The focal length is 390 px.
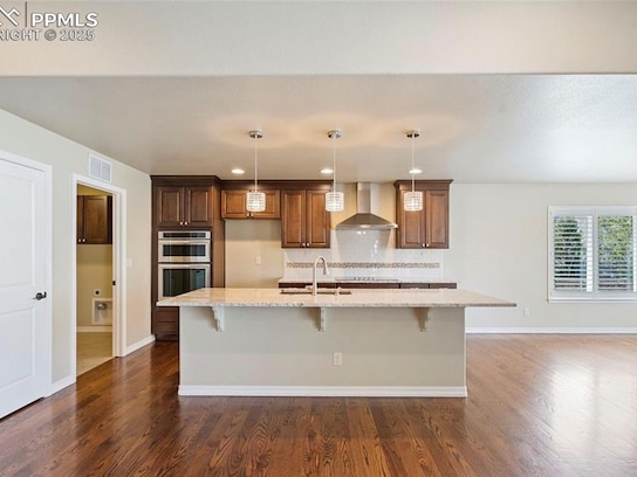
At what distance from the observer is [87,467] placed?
239 centimetres

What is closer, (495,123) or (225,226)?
(495,123)

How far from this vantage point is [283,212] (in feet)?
19.2

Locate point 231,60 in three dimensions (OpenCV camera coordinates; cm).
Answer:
(-52, -107, 232)

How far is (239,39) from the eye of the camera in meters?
2.31

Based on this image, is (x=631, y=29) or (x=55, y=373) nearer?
(x=631, y=29)

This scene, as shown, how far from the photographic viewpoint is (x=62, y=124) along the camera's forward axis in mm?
3336

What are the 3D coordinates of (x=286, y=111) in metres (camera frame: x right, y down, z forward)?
(-0.24, -0.95, 2.91)

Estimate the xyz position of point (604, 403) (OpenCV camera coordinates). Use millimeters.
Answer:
(2462, 1425, 3275)

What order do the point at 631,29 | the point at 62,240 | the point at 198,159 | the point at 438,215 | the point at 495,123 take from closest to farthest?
1. the point at 631,29
2. the point at 495,123
3. the point at 62,240
4. the point at 198,159
5. the point at 438,215

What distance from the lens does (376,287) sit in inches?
219

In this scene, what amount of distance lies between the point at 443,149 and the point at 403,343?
2027 mm

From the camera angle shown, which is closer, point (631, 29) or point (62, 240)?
point (631, 29)

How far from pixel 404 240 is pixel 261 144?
2834mm

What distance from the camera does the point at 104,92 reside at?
261 cm

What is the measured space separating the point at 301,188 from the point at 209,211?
4.55 feet

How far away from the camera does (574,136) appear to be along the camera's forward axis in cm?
355

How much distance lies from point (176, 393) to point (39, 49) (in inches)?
113

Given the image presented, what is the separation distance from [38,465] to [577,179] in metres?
6.89

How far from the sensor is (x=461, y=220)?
20.1ft

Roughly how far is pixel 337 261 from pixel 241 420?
3420 millimetres

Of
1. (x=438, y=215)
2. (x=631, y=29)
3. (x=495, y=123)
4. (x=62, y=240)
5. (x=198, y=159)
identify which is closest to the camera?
(x=631, y=29)

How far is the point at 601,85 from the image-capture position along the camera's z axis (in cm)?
246
